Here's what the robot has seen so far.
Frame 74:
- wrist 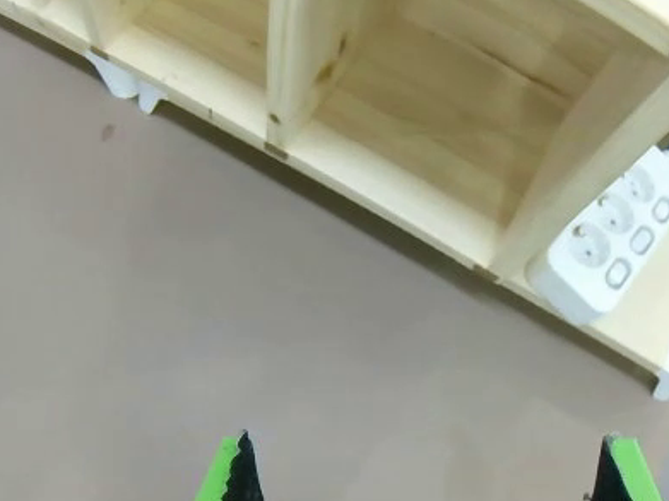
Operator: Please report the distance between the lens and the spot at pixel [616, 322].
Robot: It's 47.5 centimetres away.
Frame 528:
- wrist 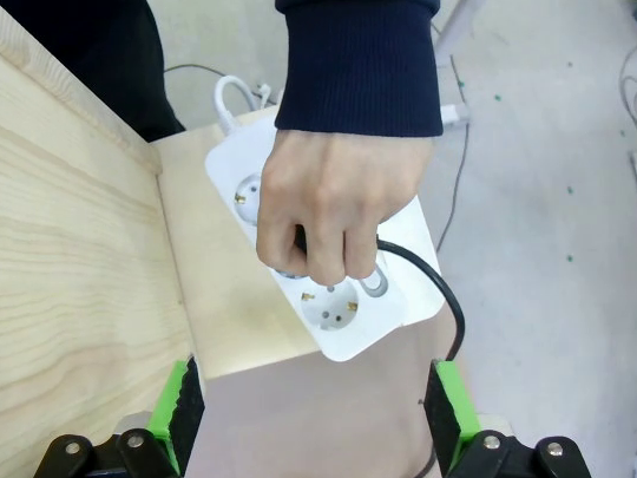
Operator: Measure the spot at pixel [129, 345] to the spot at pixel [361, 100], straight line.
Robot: Just about 16.2 centimetres.
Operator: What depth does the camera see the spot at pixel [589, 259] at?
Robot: The camera is 135.2 centimetres from the spot at pixel [589, 259].
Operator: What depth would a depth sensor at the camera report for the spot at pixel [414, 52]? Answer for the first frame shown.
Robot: Its depth is about 53.0 centimetres.
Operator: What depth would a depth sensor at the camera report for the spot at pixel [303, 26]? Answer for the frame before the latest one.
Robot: 36.8 centimetres or so.
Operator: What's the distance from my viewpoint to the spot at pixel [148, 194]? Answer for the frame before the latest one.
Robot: Maybe 53.1 centimetres.
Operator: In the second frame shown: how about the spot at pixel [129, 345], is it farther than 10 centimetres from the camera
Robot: Yes
